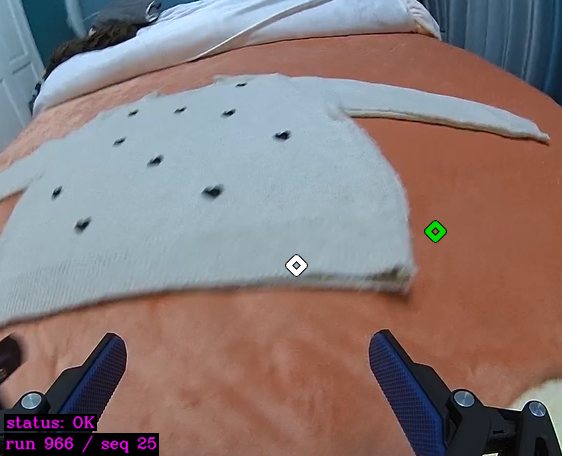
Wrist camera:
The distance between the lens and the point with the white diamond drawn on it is 24 centimetres.
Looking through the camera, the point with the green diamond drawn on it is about 26 centimetres away.
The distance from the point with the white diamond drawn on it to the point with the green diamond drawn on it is 14 centimetres.
